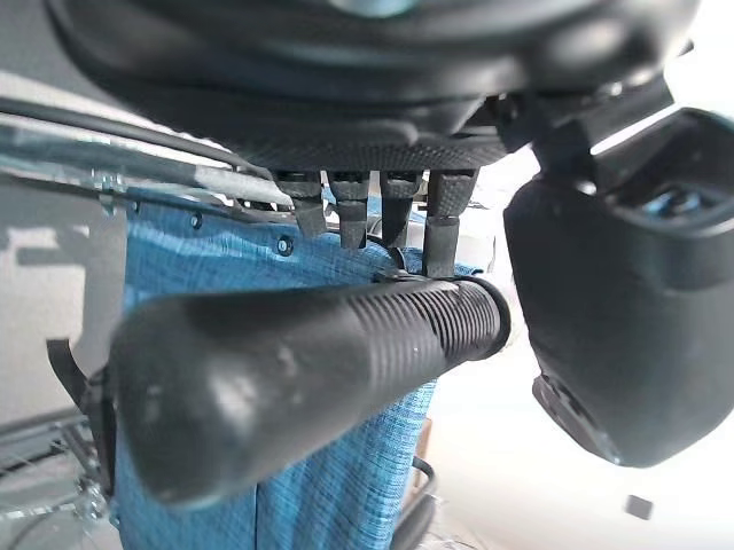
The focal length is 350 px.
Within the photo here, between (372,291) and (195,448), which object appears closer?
(195,448)

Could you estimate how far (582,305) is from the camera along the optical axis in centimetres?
6.3

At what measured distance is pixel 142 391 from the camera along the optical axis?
0.067m

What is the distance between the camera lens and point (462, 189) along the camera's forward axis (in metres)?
0.121

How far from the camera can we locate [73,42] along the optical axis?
0.157 ft

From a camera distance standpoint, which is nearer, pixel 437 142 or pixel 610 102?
pixel 610 102

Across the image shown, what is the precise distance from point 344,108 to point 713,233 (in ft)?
0.186

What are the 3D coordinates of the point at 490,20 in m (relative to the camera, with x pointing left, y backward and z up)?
(-0.014, -0.045, 0.035)

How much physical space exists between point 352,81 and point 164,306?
2.44 inches

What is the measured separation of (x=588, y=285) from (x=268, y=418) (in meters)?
0.064

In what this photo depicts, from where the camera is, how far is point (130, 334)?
0.075 meters

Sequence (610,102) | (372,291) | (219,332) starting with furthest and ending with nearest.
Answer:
(372,291) > (219,332) > (610,102)

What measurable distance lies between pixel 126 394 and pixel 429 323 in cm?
8.6

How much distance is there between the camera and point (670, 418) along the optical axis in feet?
0.206

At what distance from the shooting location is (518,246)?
0.232ft

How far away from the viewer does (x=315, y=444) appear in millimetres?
84

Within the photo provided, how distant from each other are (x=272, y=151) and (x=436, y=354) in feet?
0.277

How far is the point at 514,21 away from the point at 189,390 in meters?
0.078

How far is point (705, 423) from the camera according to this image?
0.062m

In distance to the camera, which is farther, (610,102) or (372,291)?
(372,291)

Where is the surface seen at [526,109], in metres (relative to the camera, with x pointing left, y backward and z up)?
(-0.023, -0.056, 0.029)

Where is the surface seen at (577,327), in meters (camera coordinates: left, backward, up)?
(-0.037, -0.066, -0.007)

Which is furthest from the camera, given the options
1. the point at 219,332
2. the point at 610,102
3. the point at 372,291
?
the point at 372,291
